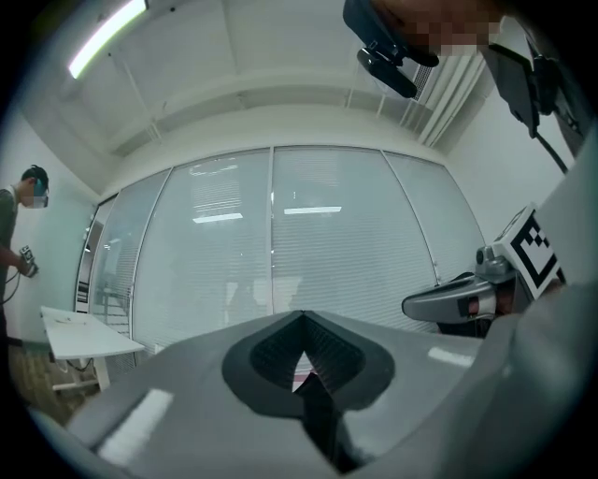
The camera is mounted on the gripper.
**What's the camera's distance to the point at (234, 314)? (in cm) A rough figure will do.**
65

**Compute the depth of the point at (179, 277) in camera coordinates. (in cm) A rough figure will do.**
71

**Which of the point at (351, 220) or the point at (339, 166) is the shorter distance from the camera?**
point at (351, 220)

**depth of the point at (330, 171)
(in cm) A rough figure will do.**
103

